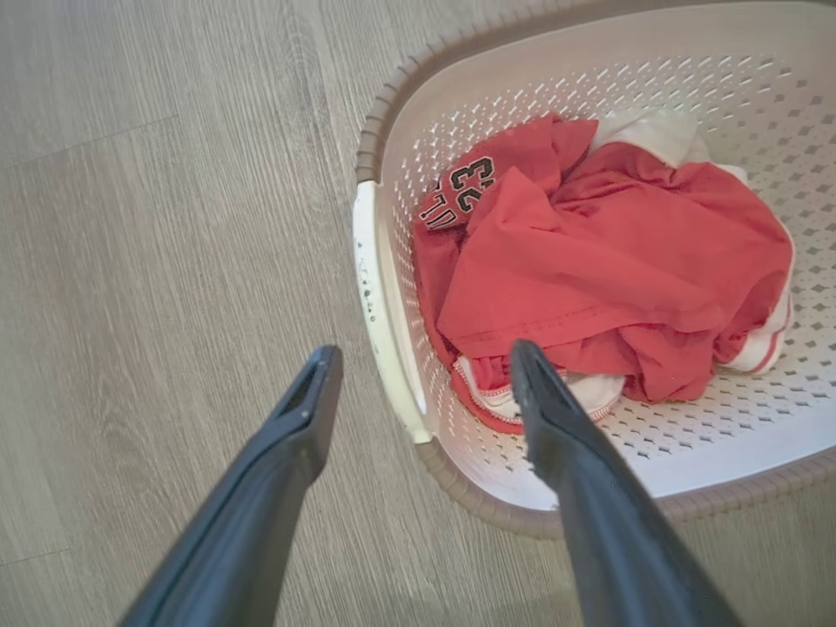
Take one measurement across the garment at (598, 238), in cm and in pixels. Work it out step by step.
Physical span ≈ 19.0 cm
Edges: (576, 122), (630, 397)
Apparent span = sqrt((630 - 576)^2 + (397 - 122)^2) = 280 px
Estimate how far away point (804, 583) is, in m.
0.349
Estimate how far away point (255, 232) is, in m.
0.336
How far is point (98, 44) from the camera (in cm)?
34.5
